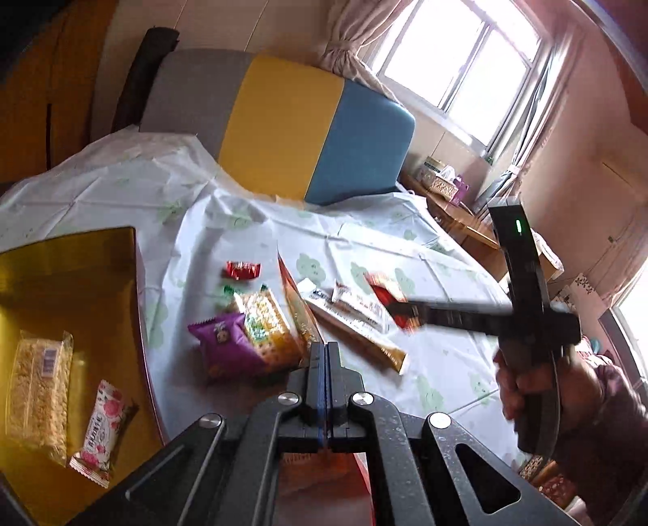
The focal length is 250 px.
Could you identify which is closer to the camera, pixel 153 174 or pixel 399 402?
pixel 399 402

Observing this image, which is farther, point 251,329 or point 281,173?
point 281,173

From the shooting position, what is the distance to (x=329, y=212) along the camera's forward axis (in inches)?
35.88

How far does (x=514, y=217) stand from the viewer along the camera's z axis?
0.419ft

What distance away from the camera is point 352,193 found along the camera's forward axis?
3.270 feet

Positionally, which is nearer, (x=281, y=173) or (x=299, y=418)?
(x=299, y=418)

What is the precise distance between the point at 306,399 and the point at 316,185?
0.97m

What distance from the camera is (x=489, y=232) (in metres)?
1.29

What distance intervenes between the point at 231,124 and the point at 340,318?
83.9 centimetres

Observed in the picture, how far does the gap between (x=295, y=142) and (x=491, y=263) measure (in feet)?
3.96

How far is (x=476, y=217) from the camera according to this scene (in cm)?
137.7

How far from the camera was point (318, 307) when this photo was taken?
0.30 meters

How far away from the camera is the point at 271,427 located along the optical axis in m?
0.06

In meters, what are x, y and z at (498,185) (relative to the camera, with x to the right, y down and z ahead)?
(1.226, -0.668, 1.309)

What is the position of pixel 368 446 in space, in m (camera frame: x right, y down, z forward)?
(0.014, 0.050, 0.063)

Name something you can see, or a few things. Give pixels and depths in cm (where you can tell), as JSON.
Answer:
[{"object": "rice-crispy bar", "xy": [37, 397]}, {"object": "cracker pack", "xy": [263, 320], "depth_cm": 23.3}, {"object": "wooden side table", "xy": [458, 219], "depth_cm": 98.8}, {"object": "small red candy", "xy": [242, 270], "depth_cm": 28.3}, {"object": "gold box", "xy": [77, 275]}, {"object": "long gold bar", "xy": [357, 336], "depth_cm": 29.2}]

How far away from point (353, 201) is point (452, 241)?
16.77 inches

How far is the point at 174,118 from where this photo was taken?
2.149 ft
